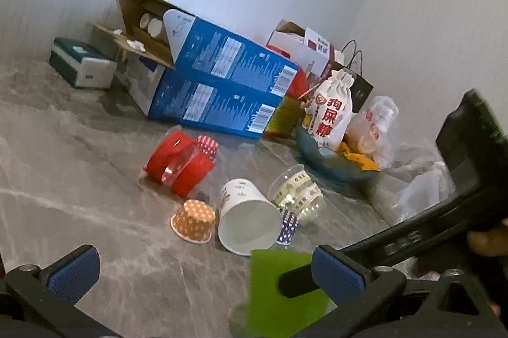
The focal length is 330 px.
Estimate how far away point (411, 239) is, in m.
0.150
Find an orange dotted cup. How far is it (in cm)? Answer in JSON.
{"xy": [194, 221], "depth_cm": 34.0}
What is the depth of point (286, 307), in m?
0.217
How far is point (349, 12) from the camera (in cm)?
107.0
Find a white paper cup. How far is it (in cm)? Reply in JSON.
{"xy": [250, 222], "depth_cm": 34.9}
